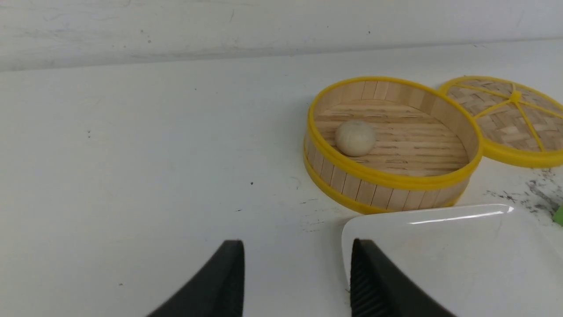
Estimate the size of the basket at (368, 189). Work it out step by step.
Real span ≈ 22.3 cm
Edges: (304, 145), (482, 145)
Span in the image = 482 - 304 = 178 px
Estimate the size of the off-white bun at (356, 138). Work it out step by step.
Real span ≈ 5.2 cm
Edges: (335, 138), (375, 138)
Span in the image = 375 - 335 = 40 px
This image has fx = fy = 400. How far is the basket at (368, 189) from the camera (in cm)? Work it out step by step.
Distance = focal length * real span / span in the image = 400 * 22.3 / 178 = 50.1 cm
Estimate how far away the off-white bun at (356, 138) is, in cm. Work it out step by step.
Distance = focal length * real span / span in the image = 400 * 5.2 / 40 = 52.0 cm
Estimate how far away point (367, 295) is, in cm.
9.7
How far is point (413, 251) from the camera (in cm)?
44.2
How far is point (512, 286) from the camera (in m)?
0.420
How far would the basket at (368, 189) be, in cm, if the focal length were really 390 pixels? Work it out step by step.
Distance = focal length * real span / span in the image = 390 * 22.3 / 178 = 48.9 cm
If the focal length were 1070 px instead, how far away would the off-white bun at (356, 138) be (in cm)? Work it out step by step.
Distance = focal length * real span / span in the image = 1070 * 5.2 / 40 = 139.1 cm
